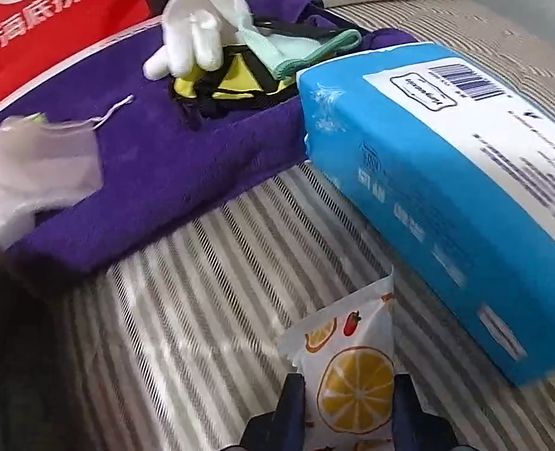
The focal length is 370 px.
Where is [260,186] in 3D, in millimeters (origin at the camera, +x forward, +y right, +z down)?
(200, -9, -21)

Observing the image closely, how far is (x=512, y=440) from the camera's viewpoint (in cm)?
10.6

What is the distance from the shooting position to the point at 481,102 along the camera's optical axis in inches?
5.47

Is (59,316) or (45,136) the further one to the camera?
(45,136)

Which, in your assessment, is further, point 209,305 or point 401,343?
point 209,305

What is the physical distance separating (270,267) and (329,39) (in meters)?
0.148

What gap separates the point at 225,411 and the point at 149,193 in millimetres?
100

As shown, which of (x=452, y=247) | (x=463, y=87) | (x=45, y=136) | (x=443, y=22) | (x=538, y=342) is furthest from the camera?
(x=443, y=22)

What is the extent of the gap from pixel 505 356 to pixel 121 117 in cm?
28.2

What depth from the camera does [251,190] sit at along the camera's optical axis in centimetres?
19.9

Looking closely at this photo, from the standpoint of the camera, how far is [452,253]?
121mm

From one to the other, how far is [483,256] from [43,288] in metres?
0.189

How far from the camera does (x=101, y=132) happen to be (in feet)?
0.820

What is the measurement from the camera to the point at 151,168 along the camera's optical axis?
0.164 m

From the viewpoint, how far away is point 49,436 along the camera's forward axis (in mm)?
99

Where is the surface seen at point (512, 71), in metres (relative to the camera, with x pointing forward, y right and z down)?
(0.275, 0.206, -0.155)

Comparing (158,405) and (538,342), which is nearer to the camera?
(538,342)

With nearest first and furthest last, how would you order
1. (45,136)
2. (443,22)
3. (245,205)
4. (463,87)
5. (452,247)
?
1. (452,247)
2. (463,87)
3. (245,205)
4. (45,136)
5. (443,22)

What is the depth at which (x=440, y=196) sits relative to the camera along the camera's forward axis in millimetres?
113

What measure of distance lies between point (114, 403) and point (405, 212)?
0.146 meters

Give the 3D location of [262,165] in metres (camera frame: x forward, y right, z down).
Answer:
(0.192, -0.008, -0.031)

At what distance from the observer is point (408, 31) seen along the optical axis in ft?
1.061

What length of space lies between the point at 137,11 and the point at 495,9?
0.552 m
